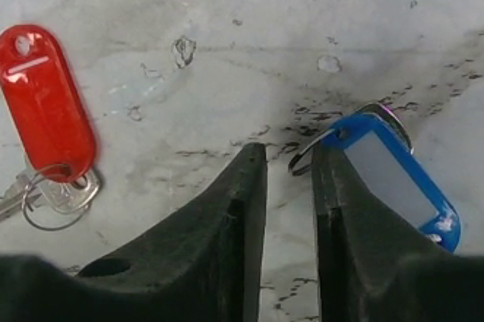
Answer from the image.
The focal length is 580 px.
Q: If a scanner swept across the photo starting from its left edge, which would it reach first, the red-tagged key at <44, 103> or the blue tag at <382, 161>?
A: the red-tagged key
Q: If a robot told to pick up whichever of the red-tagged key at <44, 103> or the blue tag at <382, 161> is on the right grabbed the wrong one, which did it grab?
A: the red-tagged key
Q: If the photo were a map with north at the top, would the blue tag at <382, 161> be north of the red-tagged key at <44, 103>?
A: no
